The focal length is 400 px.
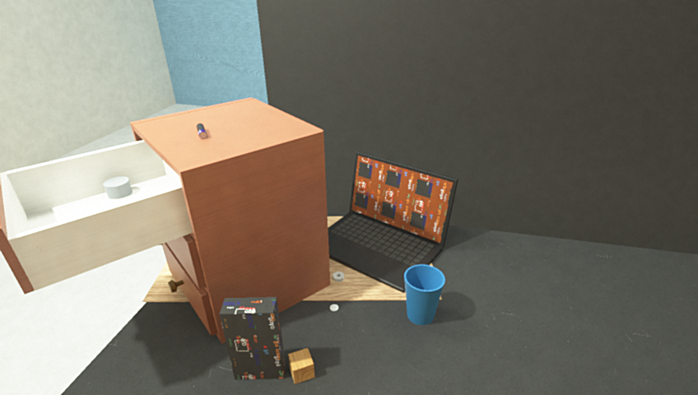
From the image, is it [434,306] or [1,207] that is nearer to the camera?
[1,207]

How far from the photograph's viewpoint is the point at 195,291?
789 mm

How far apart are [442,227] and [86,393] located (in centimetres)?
82.7

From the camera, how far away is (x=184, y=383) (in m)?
0.736

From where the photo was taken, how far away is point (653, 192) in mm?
1300

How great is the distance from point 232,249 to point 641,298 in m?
0.896

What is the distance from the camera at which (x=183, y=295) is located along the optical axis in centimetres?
93.2

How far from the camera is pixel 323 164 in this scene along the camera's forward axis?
0.798 meters

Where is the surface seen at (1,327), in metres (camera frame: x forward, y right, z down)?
(1.833, -1.577, 0.592)

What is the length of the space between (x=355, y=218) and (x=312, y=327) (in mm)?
407

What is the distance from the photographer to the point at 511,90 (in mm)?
1248

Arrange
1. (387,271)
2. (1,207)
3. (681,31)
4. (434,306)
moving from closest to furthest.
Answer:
1. (1,207)
2. (434,306)
3. (387,271)
4. (681,31)

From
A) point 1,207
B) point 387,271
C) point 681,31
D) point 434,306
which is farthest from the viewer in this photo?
point 681,31

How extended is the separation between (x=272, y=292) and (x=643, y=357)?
733 mm

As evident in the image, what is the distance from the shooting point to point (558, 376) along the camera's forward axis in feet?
2.424

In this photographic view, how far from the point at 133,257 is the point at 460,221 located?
1.805 metres

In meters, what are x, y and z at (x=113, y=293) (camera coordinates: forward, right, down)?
(2.020, -1.178, 0.479)

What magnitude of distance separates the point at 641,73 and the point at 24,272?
1478mm

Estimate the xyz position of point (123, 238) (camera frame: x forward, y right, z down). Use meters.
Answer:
(0.623, -0.348, 0.063)

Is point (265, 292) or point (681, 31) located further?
point (681, 31)

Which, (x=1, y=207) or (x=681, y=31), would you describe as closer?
(x=1, y=207)

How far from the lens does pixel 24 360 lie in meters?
1.681

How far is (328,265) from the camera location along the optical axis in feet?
3.027
